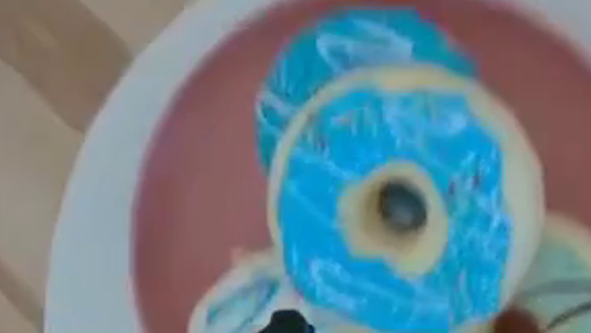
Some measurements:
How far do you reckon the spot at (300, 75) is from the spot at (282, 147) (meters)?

roughly 0.040 m

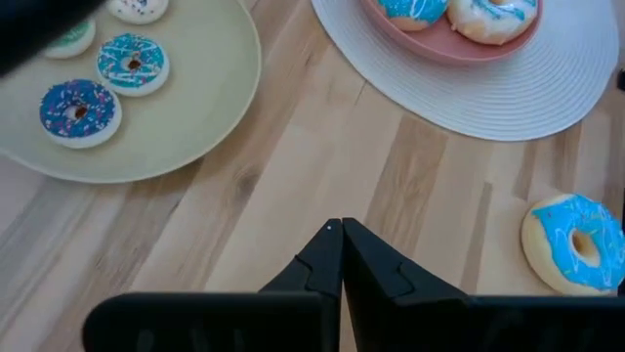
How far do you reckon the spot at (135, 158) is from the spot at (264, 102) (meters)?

roughly 0.106 m

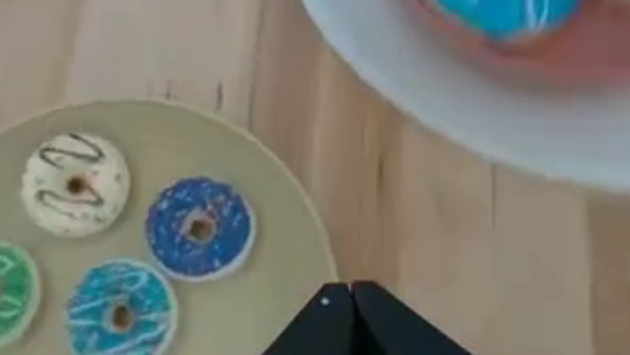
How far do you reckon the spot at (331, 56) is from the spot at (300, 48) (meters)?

roughly 0.017 m

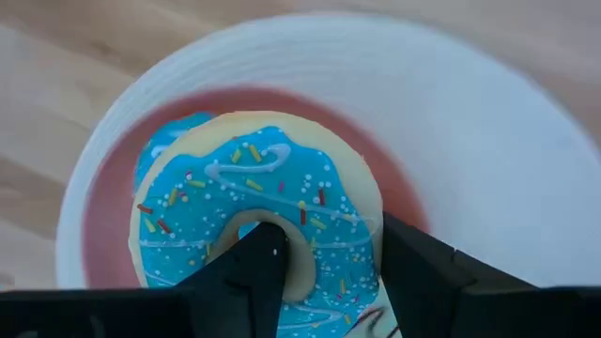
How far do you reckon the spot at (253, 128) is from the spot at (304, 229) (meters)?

roughly 0.035 m

